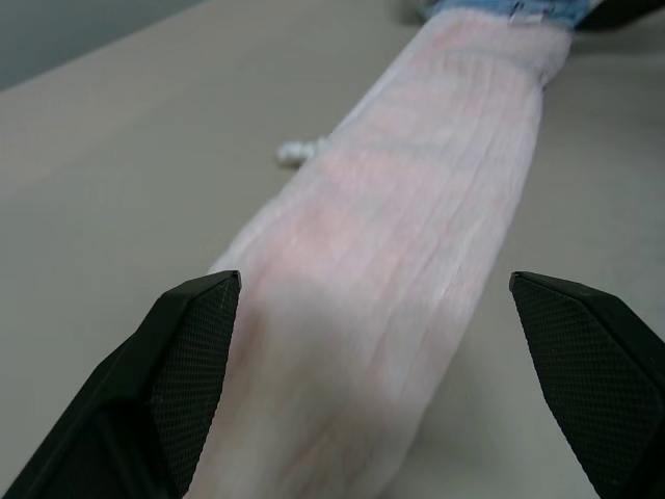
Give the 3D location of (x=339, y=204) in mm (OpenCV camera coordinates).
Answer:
(3, -23, 204)

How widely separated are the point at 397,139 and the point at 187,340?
19.4cm

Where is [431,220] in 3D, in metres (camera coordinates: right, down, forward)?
(0.046, -0.014, 0.191)

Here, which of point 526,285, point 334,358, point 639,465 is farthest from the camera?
point 334,358

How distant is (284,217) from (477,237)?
0.091 meters

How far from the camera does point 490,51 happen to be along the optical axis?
29.6 centimetres

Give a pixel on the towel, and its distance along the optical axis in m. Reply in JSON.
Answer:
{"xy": [396, 228], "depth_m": 0.190}

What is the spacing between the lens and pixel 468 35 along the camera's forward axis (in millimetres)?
320

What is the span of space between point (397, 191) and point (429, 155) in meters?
0.035

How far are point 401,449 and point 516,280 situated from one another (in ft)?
0.216

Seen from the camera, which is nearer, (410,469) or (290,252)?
(410,469)

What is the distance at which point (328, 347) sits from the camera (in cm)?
15.2

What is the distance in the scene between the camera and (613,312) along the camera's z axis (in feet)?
0.242

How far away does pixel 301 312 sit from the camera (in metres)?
0.162

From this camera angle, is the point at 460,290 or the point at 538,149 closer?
the point at 460,290

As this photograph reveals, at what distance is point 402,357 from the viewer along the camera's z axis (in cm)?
14.9

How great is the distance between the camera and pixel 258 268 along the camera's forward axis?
0.180 meters

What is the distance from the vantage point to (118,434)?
0.190ft
